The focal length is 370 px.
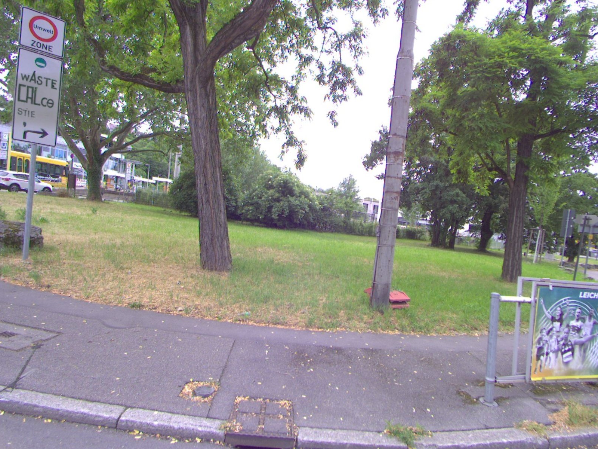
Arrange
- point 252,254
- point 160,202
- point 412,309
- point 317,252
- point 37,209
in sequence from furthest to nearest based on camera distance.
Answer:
point 160,202 > point 37,209 > point 317,252 > point 252,254 > point 412,309

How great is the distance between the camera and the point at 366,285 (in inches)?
297

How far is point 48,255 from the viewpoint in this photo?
6.74m

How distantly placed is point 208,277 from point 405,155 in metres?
3.96

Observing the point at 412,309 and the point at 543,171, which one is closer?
the point at 412,309

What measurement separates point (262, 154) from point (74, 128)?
39763 mm

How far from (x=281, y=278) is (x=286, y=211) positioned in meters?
16.2

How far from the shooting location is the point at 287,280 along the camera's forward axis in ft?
23.2

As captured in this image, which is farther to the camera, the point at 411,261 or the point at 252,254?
the point at 411,261

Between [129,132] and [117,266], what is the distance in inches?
918

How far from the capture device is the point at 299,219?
29.1m

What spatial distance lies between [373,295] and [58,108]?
237 inches

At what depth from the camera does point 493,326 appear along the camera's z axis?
5.71 meters

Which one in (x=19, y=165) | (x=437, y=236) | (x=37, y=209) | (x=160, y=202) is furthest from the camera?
(x=19, y=165)

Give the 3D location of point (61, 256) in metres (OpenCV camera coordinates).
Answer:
(-4.39, 0.58, 6.97)

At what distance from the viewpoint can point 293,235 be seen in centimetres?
2019

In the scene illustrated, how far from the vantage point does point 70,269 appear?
6.18 meters

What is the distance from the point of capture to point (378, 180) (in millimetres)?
29260

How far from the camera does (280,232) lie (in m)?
21.1

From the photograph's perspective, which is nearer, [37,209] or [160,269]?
[160,269]

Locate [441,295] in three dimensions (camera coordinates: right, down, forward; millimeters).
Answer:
(2760, 1326, 7007)

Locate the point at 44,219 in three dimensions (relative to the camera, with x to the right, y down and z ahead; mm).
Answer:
(-7794, -132, 11562)

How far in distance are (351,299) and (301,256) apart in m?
4.98
